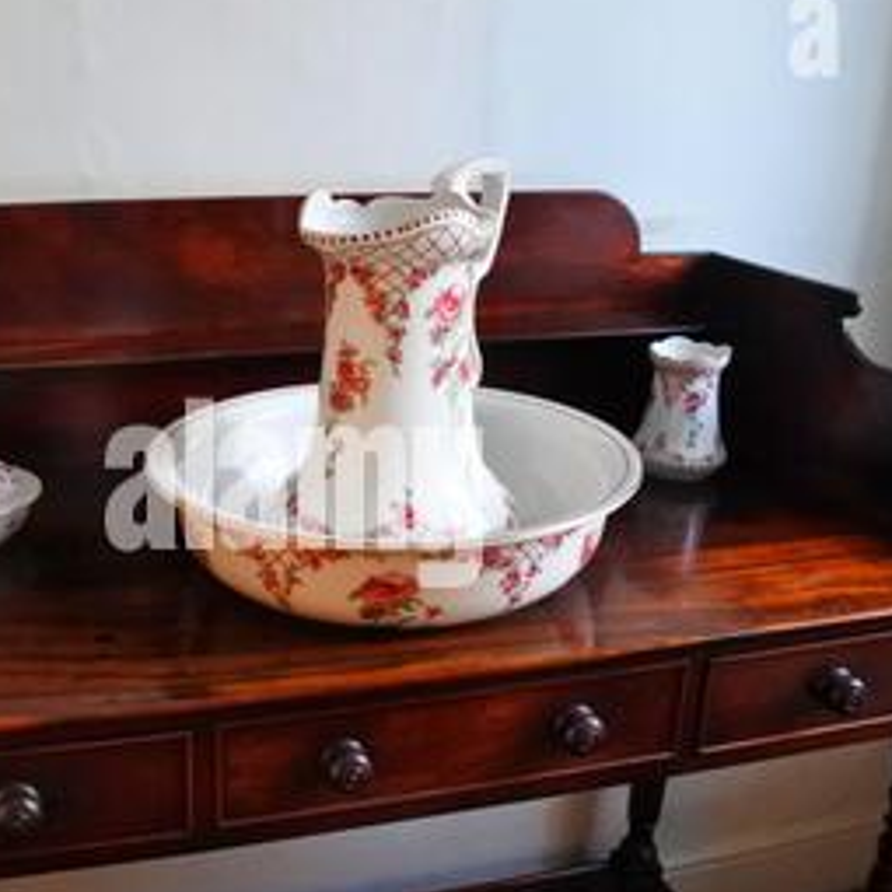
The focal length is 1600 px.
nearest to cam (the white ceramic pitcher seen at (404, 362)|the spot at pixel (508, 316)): white ceramic pitcher seen at (404, 362)
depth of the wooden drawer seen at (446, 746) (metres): 1.2
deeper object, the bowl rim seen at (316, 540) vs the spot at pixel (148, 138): spot at pixel (148, 138)
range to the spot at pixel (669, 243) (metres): 1.7
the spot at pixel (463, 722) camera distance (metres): 1.2
